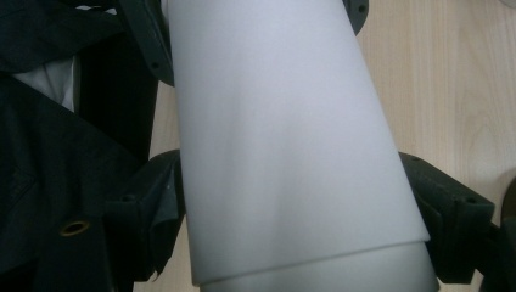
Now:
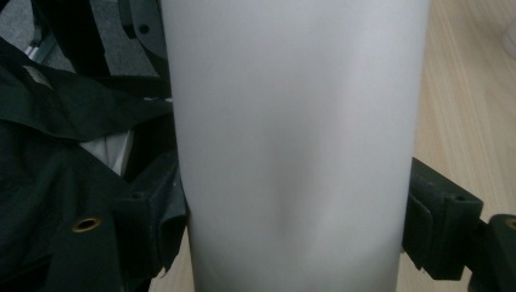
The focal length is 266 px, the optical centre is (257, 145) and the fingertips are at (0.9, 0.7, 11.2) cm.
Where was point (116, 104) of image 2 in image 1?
[46, 18]
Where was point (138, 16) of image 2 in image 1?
out of view
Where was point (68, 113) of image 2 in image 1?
out of view
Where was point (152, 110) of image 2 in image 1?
[98, 28]
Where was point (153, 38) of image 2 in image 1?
out of view
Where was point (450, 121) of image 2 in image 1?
[422, 62]
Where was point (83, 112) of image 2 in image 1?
[3, 30]
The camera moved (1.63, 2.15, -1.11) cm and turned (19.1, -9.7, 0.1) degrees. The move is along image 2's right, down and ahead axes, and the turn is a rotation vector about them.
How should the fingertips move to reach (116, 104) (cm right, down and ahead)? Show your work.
Match in image 1: (46, 18)
Lens distortion: small
Without the rotation = (46, 18) rotated by (-19.1, 9.7, -0.1) degrees = (125, 123)
Disparity in y = 123 - 104 = 19 px
Pixels from centre = 123 - 145 = -22 px
Depth = (focal length * move down - pixels from centre * move ahead) / disparity = (266 * 2.15 - (-22) * (-1.11)) / 19 = (571.9 - 24.42) / 19 = 547.48 / 19 = 28.8 cm
Right of the camera: about -15.4 cm
Down from the camera: about -4.6 cm
From the fingertips = (right, down, depth) - fingertips = (-15.4, -4.6, 28.8) - (0.9, 0.7, 11.2) = (-16.3, -5.3, 17.6) cm
Would closing now pinch that exact spot? no
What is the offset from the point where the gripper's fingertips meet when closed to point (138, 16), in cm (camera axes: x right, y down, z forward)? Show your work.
Match in image 1: out of view, so can't triangulate
Depth by eye: about 11.7 cm
Right of the camera = (x - centre x) * depth / focal length = (138 - 257) * 11.7 / 266 = -5.2 cm
Down from the camera = (y - centre y) * depth / focal length = (16 - 145) * 11.7 / 266 = -5.7 cm
From the fingertips = (right, down, depth) - fingertips = (-5.2, -5.7, 11.7) - (0.9, 0.7, 11.2) = (-6.1, -6.4, 0.5) cm
Would closing now pinch that exact spot? no
